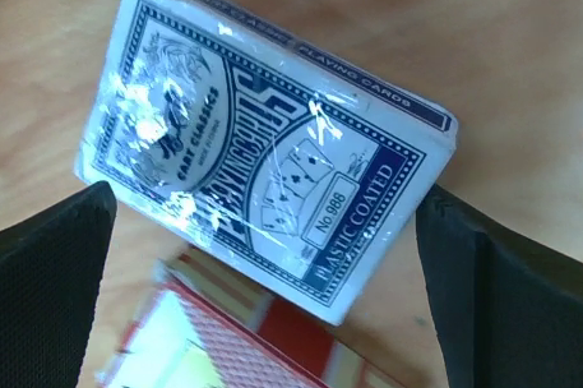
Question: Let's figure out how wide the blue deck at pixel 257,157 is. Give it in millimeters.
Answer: 87mm

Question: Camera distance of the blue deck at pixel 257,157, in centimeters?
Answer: The blue deck at pixel 257,157 sits about 13.9cm away.

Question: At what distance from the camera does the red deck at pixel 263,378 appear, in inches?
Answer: It's roughly 6.5in from the lens.

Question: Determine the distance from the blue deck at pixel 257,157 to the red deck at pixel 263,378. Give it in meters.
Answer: It comes to 0.074m.

